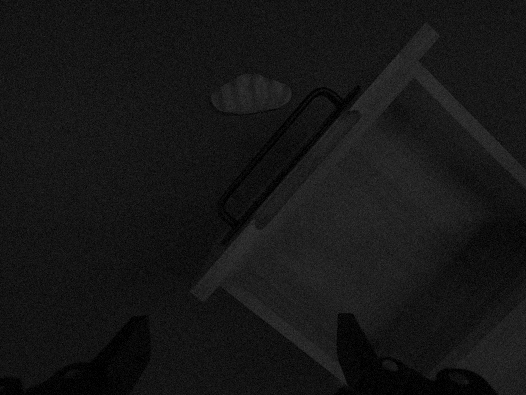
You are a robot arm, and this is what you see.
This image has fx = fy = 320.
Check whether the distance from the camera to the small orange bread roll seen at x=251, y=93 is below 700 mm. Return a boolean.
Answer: true
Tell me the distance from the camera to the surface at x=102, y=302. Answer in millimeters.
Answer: 594 mm
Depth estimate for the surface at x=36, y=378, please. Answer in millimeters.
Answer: 621 mm
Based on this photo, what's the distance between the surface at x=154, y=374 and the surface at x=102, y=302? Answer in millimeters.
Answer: 176 mm
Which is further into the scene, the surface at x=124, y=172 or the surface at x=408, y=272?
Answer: the surface at x=124, y=172
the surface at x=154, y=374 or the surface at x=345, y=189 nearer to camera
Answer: the surface at x=345, y=189
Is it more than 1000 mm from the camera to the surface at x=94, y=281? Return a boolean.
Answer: false
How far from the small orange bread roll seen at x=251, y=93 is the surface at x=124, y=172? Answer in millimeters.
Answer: 255 mm
